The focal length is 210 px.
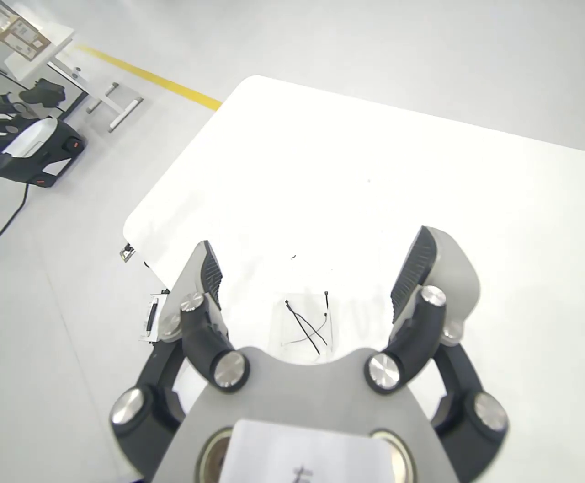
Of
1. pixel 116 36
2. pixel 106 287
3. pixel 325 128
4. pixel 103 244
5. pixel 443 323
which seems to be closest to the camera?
pixel 443 323

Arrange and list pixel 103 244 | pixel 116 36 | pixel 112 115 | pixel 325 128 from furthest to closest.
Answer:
pixel 116 36, pixel 112 115, pixel 103 244, pixel 325 128

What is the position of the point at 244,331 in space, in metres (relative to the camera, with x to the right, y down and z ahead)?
(-0.119, 0.192, 0.368)

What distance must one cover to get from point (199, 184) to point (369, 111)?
454 millimetres

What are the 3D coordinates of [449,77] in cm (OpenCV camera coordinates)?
(85.4, -91.0, 124.6)

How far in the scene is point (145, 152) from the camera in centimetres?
183.6

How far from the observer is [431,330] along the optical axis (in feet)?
0.223

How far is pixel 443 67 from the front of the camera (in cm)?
128.0

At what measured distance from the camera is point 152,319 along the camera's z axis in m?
1.144

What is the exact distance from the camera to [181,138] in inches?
69.02

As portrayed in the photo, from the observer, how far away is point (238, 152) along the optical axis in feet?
1.733

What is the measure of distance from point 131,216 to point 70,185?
240.9 centimetres

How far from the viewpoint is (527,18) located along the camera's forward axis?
3.962 ft

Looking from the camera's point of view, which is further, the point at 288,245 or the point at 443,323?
the point at 288,245

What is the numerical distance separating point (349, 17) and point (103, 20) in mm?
4131

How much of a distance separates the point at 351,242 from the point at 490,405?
311mm

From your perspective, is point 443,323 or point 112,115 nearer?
point 443,323

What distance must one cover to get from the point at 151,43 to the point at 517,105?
3808 mm

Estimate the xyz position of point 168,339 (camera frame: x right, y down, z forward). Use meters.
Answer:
(-0.053, 0.042, 0.076)

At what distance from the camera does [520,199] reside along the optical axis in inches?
12.43

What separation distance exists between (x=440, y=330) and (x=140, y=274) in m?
1.807

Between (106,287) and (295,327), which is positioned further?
(106,287)

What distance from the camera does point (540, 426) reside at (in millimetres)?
234
